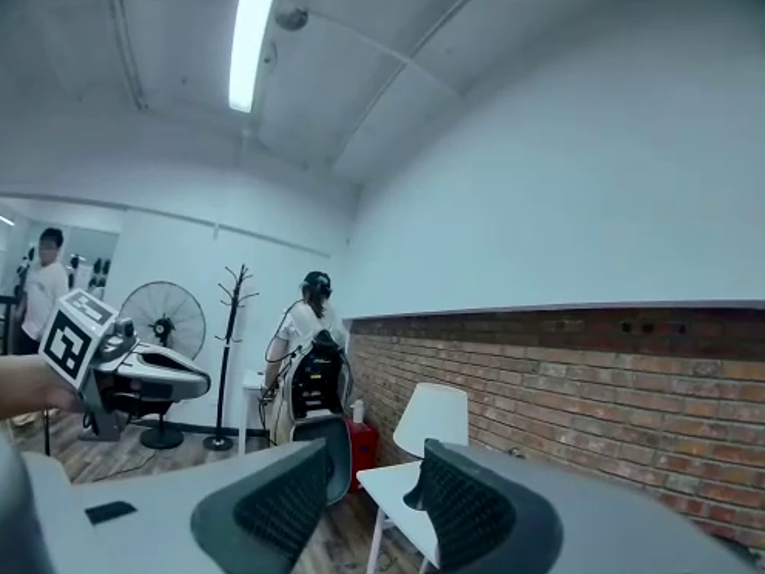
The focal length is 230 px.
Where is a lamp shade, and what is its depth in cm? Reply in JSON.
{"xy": [440, 412], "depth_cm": 57.3}
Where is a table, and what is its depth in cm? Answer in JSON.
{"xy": [387, 482], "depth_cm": 71.1}
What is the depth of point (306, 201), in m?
2.418
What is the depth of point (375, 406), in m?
1.850
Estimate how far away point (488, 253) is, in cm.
97.7
